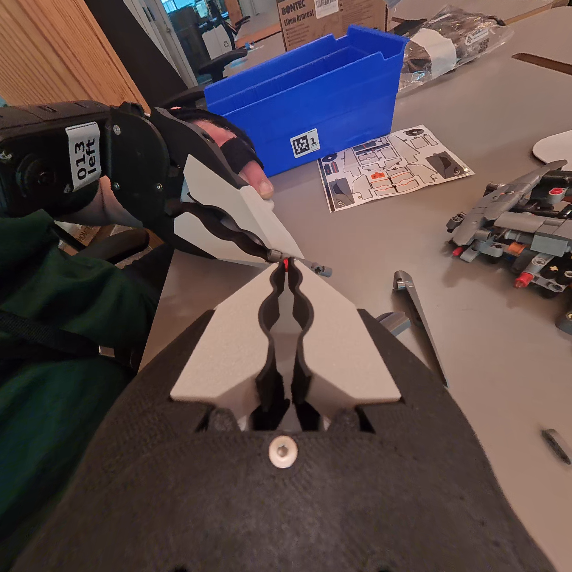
Operator: What's the range from the camera to the spot at pixel (41, 407)?
Robot: That's 17.6 cm.
Operator: Please report the distance between the lens and the spot at pixel (273, 415).
Robot: Looks like 17.8 cm.
Operator: what is distance of the spot at pixel (346, 27) to the camera
Robot: The spot at pixel (346, 27) sits about 64.7 cm away.
